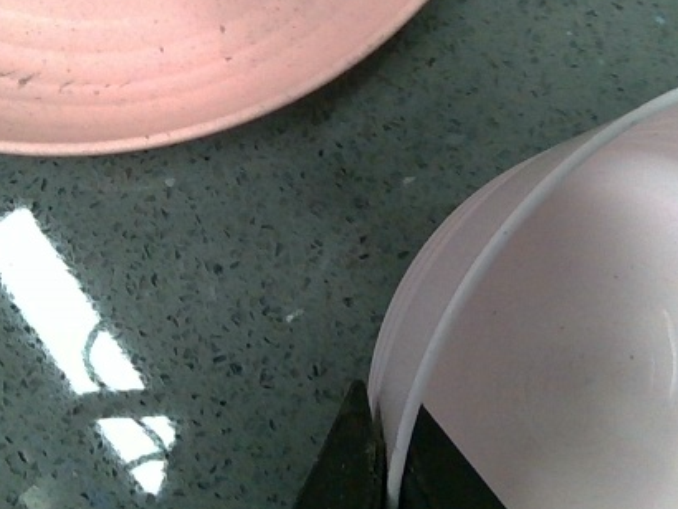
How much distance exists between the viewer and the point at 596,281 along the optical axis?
0.15 metres

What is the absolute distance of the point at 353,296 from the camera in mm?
174

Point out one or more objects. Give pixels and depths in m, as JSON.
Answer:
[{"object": "small pale pink bowl", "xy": [637, 392], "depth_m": 0.151}, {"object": "wide salmon-pink plate", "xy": [106, 30], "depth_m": 0.167}]

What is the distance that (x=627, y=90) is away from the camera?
195 millimetres

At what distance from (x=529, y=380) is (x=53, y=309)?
0.381 ft

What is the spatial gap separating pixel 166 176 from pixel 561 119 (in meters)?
0.11

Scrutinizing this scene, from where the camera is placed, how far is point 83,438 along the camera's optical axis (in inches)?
6.35

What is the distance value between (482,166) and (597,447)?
0.08 m

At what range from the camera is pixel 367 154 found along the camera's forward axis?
0.591ft

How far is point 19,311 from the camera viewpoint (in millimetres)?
162

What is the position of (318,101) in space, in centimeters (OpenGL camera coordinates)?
(-0.6, 4.2, -17.9)

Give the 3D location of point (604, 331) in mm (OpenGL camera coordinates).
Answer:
(59, -17, -149)

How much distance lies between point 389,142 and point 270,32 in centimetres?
4.3

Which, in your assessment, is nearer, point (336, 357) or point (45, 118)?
point (45, 118)

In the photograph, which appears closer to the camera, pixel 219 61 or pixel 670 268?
pixel 670 268

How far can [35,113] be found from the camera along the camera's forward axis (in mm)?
152

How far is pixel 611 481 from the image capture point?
0.15 meters
